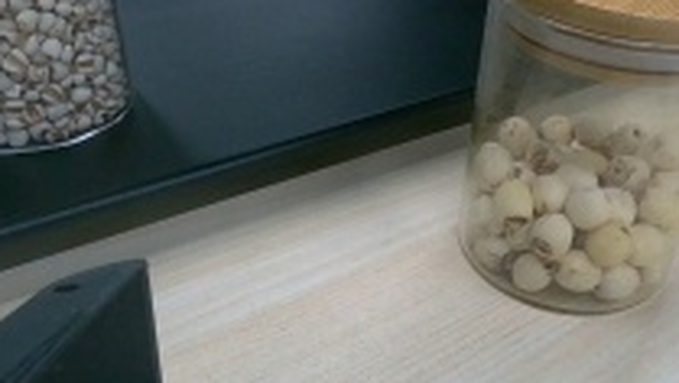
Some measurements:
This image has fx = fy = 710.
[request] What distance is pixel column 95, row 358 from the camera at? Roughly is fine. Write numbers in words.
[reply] Eight centimetres.
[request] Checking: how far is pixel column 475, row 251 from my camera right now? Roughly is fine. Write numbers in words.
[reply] Nineteen centimetres.
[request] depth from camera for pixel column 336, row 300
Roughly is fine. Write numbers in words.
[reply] Eighteen centimetres.
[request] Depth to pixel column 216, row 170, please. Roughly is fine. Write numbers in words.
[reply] Twenty centimetres.
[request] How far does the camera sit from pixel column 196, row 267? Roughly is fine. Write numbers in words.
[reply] Nineteen centimetres.
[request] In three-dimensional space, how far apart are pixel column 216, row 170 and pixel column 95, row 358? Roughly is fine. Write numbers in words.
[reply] Thirteen centimetres.
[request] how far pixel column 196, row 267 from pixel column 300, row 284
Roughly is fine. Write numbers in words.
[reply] Three centimetres.
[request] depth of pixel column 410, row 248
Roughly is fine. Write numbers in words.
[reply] Twenty centimetres.
